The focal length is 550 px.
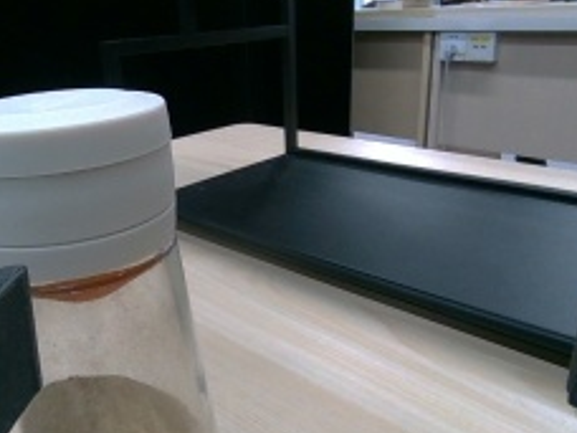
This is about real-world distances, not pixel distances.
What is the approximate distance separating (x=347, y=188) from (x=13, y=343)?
38.9 centimetres

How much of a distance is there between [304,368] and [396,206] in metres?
0.204

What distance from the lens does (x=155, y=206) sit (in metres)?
0.116

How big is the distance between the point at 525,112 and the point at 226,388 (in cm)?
160.8

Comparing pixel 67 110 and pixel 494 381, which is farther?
pixel 494 381

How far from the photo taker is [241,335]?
0.266m

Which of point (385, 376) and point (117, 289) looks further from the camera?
point (385, 376)

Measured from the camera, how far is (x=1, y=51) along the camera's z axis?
117.1cm

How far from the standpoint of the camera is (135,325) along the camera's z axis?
12.5cm

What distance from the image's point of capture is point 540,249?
1.141ft

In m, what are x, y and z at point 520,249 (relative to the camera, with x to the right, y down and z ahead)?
(0.141, 0.021, 0.348)

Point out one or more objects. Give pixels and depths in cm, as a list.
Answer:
- shaker [79, 322]: 11.9 cm

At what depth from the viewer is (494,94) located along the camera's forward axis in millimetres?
1674

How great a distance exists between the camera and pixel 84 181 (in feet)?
0.341

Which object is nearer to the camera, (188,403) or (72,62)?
(188,403)

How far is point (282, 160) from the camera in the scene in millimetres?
534

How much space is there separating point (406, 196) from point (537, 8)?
1.340 m

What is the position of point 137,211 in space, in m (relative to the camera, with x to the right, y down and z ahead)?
(-0.031, -0.001, 0.112)
